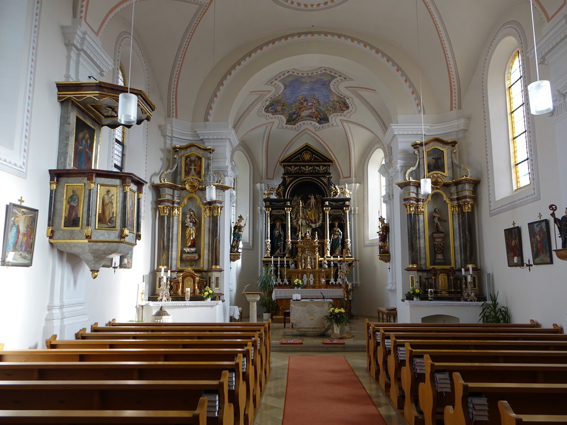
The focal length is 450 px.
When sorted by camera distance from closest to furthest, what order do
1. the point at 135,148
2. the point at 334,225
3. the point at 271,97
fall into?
1. the point at 135,148
2. the point at 271,97
3. the point at 334,225

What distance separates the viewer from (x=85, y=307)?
7.34 meters

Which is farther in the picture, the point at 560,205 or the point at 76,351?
the point at 560,205

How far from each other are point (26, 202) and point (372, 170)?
46.9ft

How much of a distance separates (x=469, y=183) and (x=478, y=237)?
51.2 inches

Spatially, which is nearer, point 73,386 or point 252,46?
point 73,386

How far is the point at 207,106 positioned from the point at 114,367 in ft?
30.8

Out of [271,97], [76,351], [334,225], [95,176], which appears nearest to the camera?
[76,351]

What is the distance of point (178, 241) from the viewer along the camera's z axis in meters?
11.5

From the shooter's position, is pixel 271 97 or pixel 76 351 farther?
pixel 271 97

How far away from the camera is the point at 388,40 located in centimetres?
1191

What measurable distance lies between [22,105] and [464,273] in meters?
9.18

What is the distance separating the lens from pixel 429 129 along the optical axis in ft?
38.5

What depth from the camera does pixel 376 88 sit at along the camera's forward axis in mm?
12609

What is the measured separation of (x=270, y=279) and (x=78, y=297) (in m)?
10.0

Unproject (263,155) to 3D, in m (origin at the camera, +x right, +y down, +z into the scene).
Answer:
(-0.82, -2.39, 18.94)

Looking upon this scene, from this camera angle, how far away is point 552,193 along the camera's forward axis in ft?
24.7

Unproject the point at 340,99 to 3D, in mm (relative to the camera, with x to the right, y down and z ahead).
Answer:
(1969, -3914, 15602)

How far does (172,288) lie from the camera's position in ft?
36.3

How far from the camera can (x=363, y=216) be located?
18.5 metres

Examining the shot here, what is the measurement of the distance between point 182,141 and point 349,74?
518cm

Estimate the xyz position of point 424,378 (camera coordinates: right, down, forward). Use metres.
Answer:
(1.50, 1.77, 4.82)

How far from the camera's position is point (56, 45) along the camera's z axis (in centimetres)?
664
